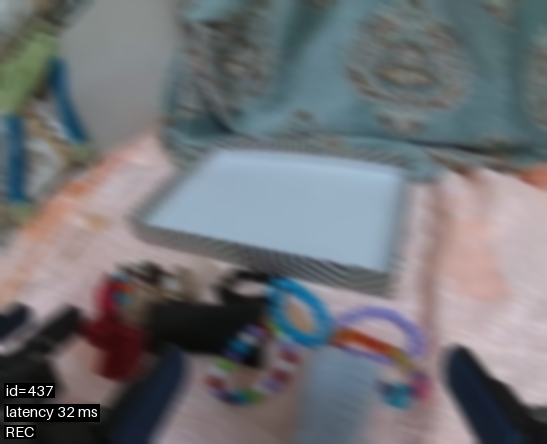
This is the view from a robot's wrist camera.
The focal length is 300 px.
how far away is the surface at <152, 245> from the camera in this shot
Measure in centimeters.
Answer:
37.5
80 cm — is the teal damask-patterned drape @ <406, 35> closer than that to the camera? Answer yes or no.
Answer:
Yes
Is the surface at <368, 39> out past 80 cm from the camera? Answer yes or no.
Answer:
No
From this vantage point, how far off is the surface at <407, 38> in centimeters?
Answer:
40.5
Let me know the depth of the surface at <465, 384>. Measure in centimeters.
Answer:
7.3
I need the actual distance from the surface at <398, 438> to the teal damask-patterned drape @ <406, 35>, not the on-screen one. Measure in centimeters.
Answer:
54.5
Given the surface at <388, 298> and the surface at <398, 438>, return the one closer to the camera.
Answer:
surface at <398, 438>
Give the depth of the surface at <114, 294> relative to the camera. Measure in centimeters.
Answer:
26.3
